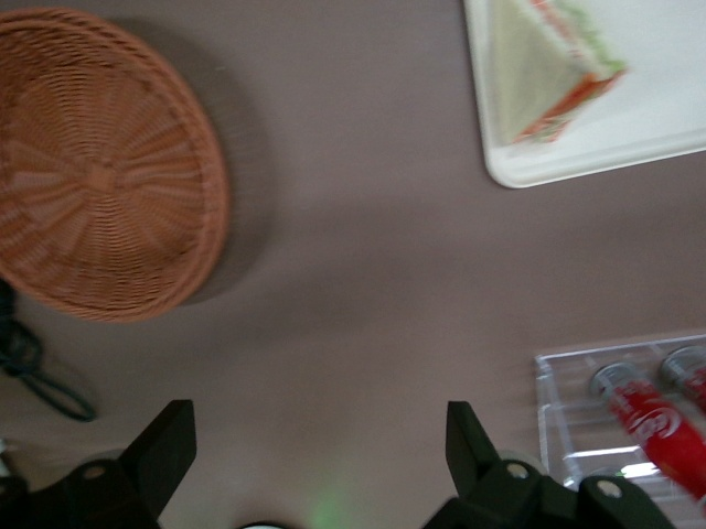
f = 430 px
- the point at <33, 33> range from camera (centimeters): 37
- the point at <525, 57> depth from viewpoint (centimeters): 33
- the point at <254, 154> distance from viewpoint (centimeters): 43
